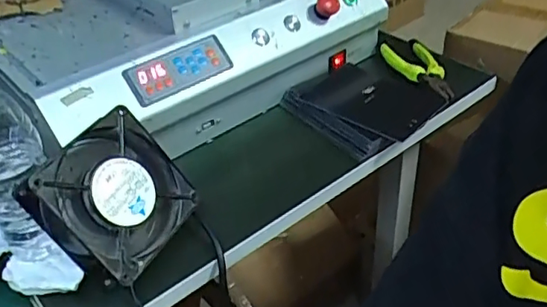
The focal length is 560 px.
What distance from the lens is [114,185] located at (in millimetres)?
478

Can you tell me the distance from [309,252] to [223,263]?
2.229 feet

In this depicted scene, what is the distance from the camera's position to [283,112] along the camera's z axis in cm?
68.7

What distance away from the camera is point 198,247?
50.9 cm

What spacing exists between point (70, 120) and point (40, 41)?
4.25 inches

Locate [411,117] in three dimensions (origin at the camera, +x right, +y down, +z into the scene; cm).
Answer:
(15.2, -4.0, 61.2)

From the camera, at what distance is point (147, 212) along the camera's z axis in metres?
0.487

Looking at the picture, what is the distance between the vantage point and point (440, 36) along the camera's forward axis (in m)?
2.058

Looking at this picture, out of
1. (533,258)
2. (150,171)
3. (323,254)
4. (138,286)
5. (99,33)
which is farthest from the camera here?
(323,254)

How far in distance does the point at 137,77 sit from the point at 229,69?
0.096 meters

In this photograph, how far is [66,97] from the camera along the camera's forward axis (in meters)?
0.528

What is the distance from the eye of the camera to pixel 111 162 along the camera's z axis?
47.5cm

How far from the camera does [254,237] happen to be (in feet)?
1.726

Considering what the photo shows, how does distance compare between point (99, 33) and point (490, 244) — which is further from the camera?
point (99, 33)

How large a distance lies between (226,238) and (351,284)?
0.650 meters

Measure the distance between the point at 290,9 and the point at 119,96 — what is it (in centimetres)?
21.0

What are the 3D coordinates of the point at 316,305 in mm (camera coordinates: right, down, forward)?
(97, 346, 1261)

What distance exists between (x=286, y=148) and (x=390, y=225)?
0.801 ft

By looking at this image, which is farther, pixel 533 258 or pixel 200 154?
pixel 200 154

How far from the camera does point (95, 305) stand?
0.474 meters

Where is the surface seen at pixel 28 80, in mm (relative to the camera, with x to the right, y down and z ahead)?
(-245, -74, 557)

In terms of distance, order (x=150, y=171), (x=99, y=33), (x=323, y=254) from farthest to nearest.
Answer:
(x=323, y=254) > (x=99, y=33) > (x=150, y=171)
